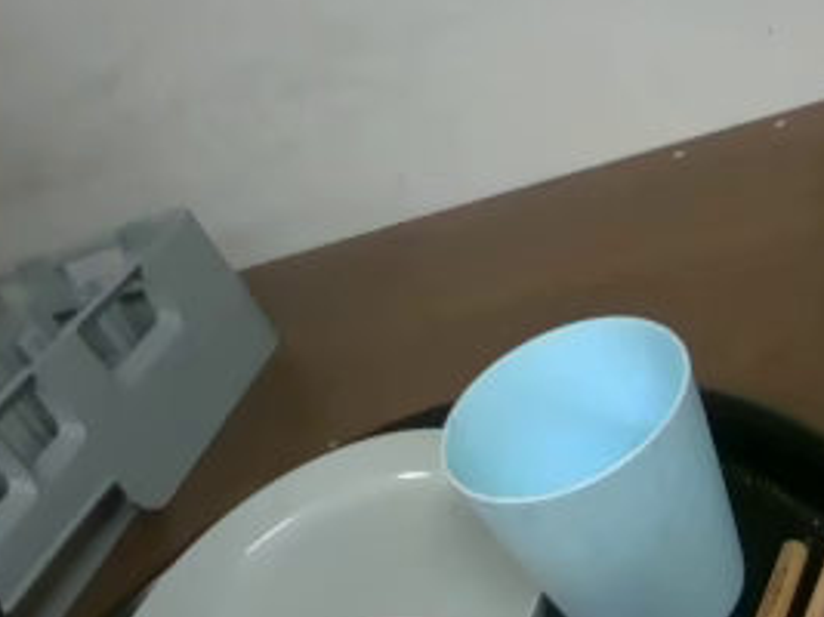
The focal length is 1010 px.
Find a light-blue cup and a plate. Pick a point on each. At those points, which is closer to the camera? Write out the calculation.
Light-blue cup: at (575, 436), depth ≈ 32.6 cm
Plate: at (356, 547), depth ≈ 41.3 cm
Comparison: 32.6 < 41.3
Closer: light-blue cup
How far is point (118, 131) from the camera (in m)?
0.74
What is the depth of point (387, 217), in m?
0.72
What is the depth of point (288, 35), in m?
0.66
